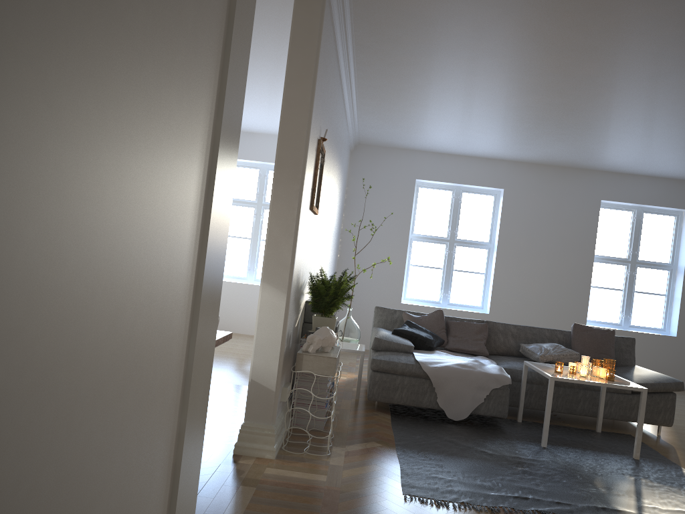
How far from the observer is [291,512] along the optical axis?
2598 millimetres

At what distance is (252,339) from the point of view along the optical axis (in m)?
7.79

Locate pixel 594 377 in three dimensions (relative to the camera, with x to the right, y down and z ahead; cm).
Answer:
(186, 82, 438)

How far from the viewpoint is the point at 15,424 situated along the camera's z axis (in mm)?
530

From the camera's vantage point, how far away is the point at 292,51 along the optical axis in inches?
130

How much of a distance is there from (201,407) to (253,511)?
5.38 ft

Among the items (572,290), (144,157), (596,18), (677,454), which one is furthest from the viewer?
(572,290)

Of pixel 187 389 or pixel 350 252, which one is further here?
pixel 350 252

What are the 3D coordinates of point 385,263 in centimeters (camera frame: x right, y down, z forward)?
(59, -4, 814)

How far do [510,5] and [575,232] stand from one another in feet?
16.6

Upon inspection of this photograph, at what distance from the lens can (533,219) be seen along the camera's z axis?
805 centimetres

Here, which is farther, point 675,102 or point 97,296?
point 675,102

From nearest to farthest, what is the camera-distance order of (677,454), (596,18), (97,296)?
(97,296) < (596,18) < (677,454)

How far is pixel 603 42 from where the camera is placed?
3.95 metres

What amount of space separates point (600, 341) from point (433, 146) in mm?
3368

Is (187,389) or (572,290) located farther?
(572,290)

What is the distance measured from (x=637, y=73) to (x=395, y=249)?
417cm

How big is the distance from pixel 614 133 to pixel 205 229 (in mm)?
6047

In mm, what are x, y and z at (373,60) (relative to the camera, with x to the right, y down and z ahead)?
(253, -1671, 4817)

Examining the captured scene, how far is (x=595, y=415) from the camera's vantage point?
496 cm

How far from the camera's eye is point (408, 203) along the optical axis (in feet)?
26.7

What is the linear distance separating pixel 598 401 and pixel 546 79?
2685 mm

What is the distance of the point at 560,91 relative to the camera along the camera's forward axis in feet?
16.5
